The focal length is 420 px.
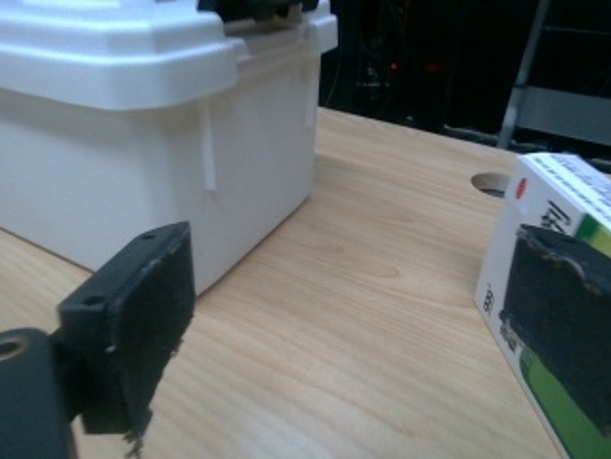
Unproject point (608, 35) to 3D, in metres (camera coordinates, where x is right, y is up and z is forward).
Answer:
(0.981, 0.628, 1.326)

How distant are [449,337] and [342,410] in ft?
0.242

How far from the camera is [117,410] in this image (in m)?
0.067

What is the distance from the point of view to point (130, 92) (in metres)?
0.151

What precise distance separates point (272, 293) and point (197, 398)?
7.6cm

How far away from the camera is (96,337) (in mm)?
63

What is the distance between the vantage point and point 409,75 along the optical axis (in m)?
1.729

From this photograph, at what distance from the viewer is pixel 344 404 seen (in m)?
0.187

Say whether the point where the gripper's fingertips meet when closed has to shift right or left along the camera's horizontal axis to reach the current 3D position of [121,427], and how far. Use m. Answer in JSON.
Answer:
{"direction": "left", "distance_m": 0.040}

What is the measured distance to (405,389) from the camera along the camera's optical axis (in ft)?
0.635

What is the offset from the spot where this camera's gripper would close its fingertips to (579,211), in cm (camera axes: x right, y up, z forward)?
(9.2, 1.3, 4.0)

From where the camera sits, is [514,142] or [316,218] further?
[514,142]

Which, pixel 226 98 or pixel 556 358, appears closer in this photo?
pixel 556 358

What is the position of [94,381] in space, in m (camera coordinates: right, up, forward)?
(-0.033, -0.024, 0.065)

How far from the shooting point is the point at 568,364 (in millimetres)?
76

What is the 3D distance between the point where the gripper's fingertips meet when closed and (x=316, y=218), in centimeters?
20.3

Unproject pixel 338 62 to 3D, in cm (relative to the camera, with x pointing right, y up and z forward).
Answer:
(12.9, 64.6, 160.1)

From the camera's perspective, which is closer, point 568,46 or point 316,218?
point 316,218

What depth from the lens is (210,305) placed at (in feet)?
0.777

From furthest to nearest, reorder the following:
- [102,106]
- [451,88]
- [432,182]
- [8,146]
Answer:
[451,88]
[432,182]
[8,146]
[102,106]

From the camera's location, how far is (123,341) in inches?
2.58

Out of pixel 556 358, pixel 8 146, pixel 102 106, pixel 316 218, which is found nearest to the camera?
pixel 556 358

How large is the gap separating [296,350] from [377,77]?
1.778 meters

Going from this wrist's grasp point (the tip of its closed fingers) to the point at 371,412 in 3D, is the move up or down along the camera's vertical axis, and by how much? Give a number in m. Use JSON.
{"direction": "down", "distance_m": 0.075}

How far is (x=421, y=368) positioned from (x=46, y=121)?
0.213 m

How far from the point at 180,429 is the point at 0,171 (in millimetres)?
185

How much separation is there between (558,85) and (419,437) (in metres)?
1.633
